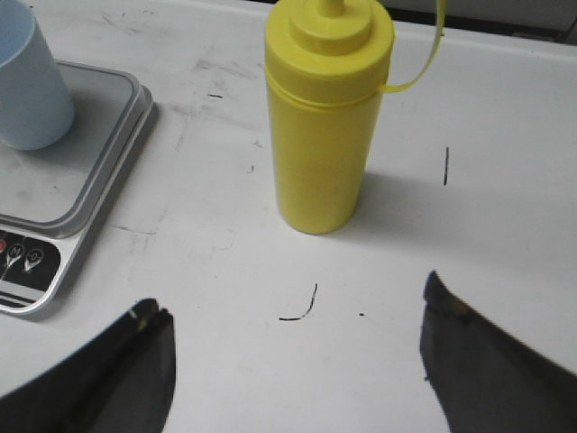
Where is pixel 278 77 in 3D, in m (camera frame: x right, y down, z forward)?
(-0.004, -0.060, 0.208)

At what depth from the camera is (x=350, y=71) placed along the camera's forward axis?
195 mm

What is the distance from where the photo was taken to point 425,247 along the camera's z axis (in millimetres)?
328

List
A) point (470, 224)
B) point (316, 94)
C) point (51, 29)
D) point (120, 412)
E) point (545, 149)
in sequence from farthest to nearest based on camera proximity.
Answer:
point (51, 29)
point (545, 149)
point (470, 224)
point (316, 94)
point (120, 412)

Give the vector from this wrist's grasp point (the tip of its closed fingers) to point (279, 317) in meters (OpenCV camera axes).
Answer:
(-0.007, 0.044, 0.189)

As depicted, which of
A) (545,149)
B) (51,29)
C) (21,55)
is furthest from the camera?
(51,29)

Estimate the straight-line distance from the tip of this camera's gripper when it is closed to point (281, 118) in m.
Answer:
0.136

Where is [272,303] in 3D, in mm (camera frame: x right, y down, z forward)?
(-9, 68, 310)

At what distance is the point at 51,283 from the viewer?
0.298 m

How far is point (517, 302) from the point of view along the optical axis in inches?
12.09

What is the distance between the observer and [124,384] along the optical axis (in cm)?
8.8

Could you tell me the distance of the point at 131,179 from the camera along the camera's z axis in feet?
1.183

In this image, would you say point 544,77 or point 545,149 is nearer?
point 545,149

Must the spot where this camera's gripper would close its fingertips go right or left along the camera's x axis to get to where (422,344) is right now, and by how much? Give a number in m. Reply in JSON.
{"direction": "right", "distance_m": 0.032}

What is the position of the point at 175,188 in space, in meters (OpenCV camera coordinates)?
(-0.088, -0.014, 0.356)

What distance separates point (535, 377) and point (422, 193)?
28.8 centimetres

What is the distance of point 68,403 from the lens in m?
0.069

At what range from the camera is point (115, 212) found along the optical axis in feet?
1.135

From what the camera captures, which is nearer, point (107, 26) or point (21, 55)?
point (21, 55)

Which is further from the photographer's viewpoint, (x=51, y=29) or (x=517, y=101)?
(x=51, y=29)

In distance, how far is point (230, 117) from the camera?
0.390 meters

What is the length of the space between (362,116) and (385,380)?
0.169 m

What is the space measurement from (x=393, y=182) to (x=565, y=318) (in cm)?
14.9

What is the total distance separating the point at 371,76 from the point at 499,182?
0.671ft

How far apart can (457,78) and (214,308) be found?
29.5 centimetres

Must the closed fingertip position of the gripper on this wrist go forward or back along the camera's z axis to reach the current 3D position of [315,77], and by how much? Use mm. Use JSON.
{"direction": "forward", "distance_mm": 79}

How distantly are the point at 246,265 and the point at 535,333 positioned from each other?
0.655ft
